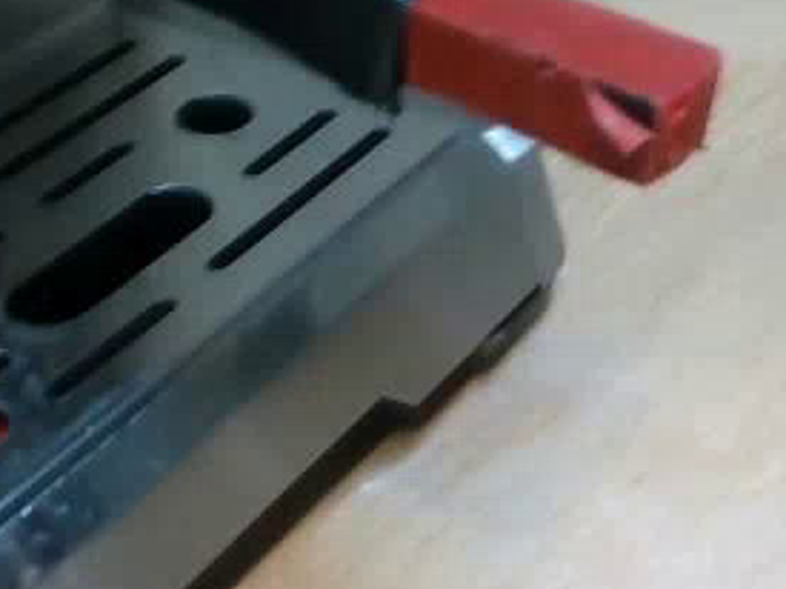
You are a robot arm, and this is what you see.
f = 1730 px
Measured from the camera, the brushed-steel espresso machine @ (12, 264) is 37 cm away.
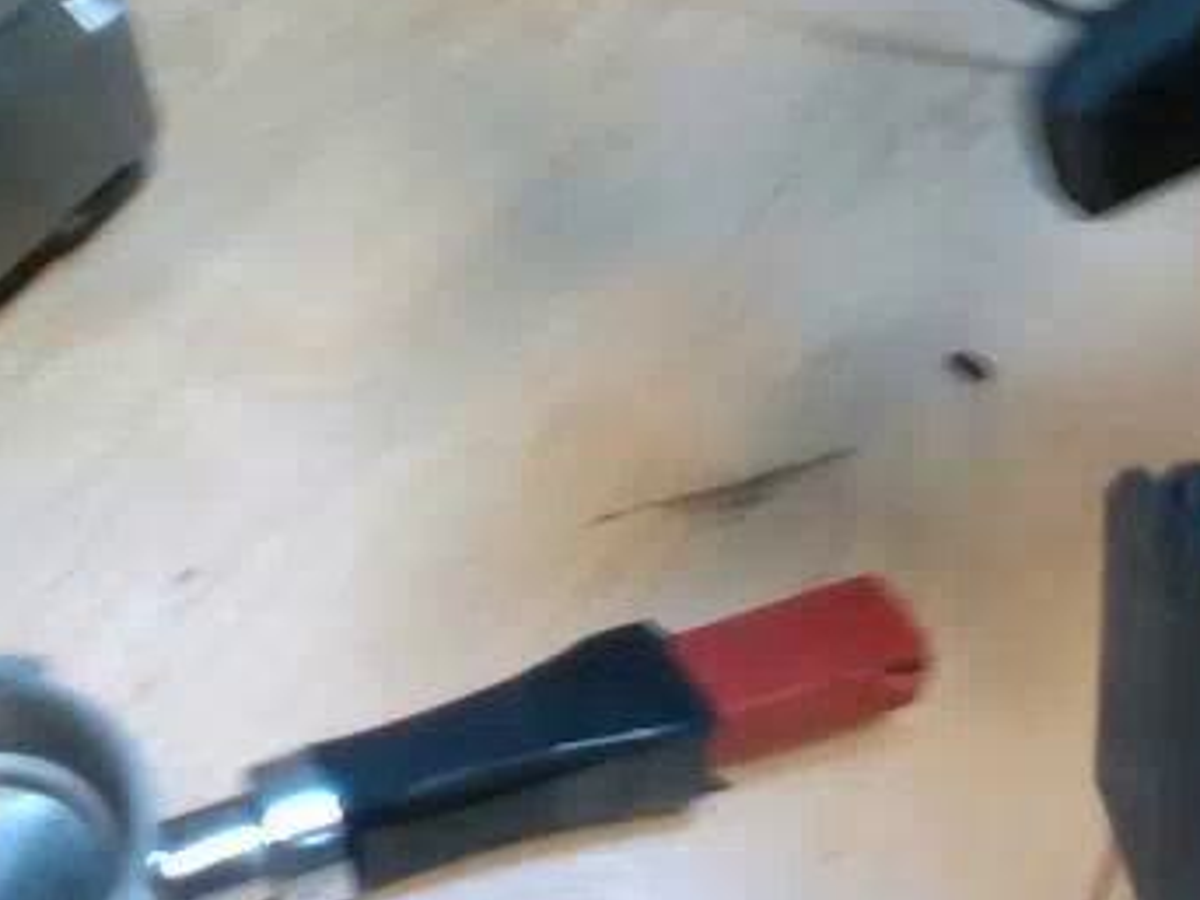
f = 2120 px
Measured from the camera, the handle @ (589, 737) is 36 cm away.
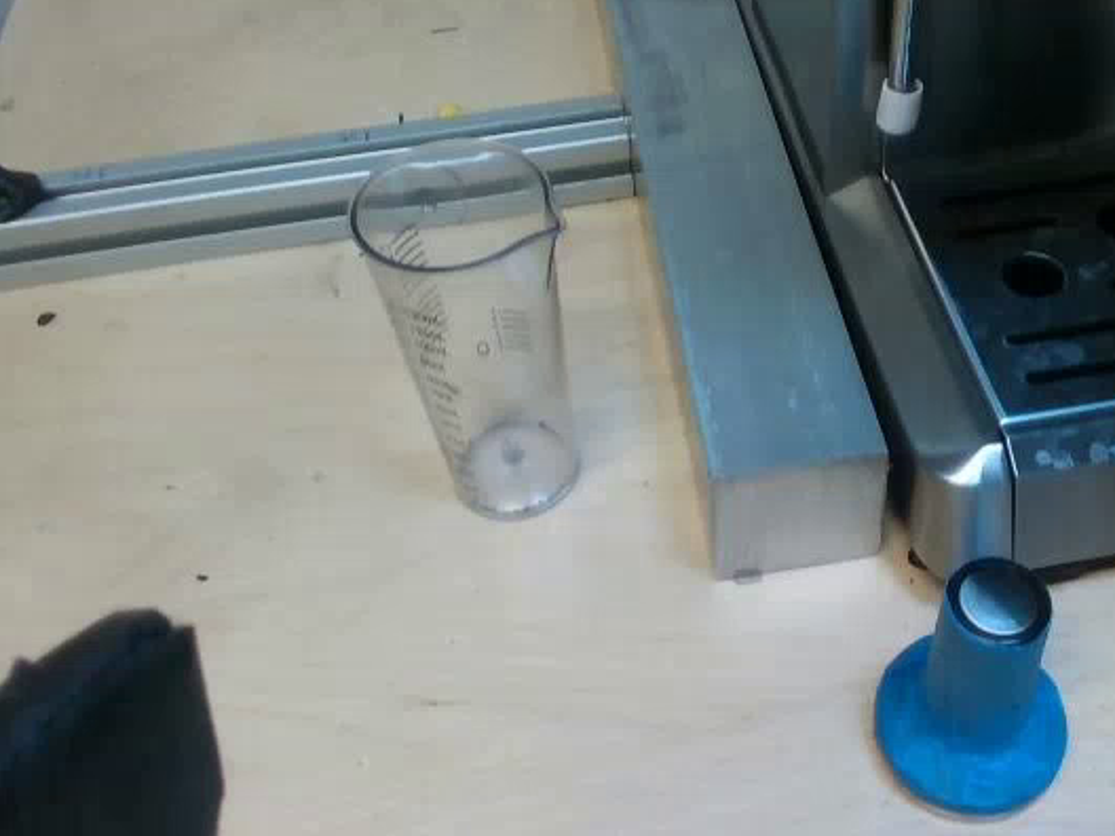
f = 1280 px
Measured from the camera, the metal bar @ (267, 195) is 48 cm away.
